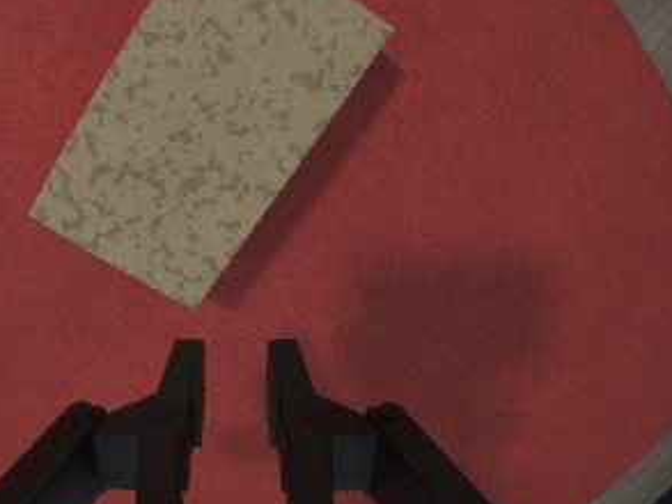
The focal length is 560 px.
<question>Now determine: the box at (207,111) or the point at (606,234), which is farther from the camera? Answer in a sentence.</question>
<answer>The more distant is the point at (606,234).</answer>
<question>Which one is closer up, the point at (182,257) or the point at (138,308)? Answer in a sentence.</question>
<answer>It looks like the point at (182,257) is nearer.</answer>
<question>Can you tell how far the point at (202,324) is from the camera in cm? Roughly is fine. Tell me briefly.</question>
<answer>Approximately 23 centimetres.</answer>
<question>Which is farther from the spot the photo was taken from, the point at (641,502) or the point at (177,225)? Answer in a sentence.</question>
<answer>I'd go with the point at (641,502).</answer>
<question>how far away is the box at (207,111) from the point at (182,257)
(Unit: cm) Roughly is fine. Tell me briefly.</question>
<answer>Roughly 5 centimetres in a straight line.</answer>
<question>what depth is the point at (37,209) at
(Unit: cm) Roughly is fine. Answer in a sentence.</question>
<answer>That's 16 centimetres.</answer>
